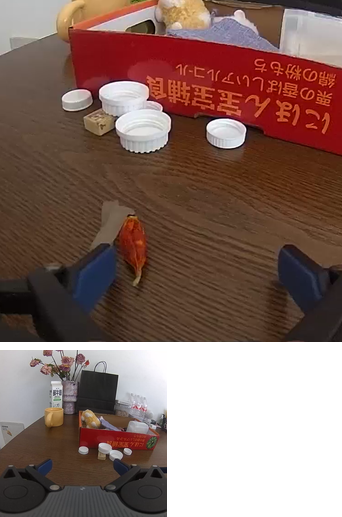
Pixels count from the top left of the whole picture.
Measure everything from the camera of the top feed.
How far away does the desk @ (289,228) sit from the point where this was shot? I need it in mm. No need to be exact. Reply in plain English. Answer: 187 mm.
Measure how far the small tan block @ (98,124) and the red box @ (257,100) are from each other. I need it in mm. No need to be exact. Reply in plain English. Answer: roughly 125 mm
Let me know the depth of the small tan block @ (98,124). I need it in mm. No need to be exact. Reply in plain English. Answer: 267 mm.
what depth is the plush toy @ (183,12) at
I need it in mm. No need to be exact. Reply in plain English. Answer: I'd say 371 mm.
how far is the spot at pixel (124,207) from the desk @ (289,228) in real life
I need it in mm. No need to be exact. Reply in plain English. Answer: Just about 98 mm.
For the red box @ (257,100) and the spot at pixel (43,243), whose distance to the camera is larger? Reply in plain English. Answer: The more distant is the red box @ (257,100).
